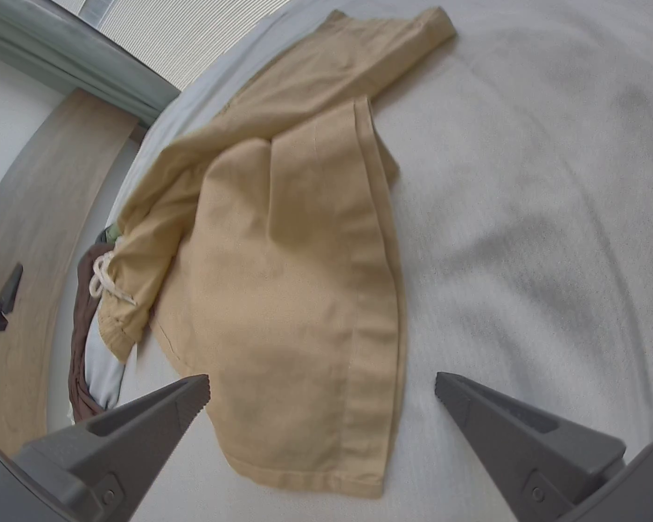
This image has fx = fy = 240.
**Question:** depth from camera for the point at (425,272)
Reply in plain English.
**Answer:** Looks like 10.5 cm.

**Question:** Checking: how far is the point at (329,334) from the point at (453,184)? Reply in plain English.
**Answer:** It comes to 9.5 cm.

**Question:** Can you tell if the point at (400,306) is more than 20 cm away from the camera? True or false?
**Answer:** false

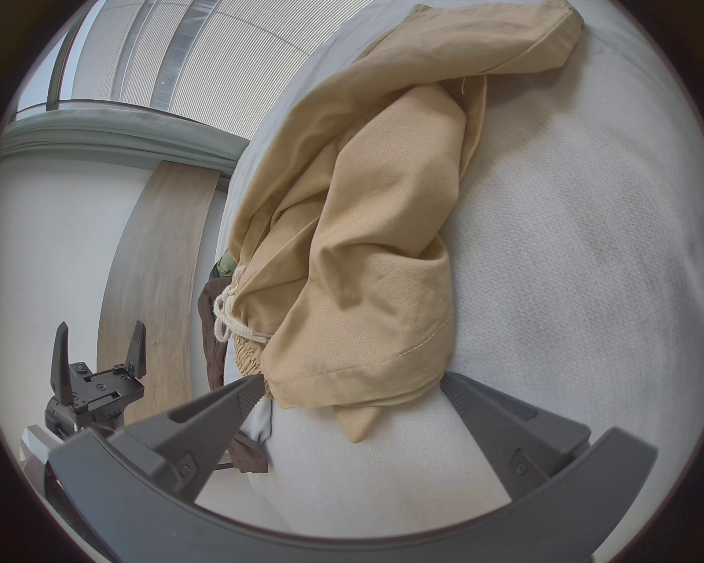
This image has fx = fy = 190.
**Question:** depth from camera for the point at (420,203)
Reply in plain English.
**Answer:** Looks like 7.2 cm.

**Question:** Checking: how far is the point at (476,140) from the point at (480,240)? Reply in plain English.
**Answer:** It comes to 5.3 cm.

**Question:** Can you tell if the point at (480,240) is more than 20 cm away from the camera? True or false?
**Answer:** false

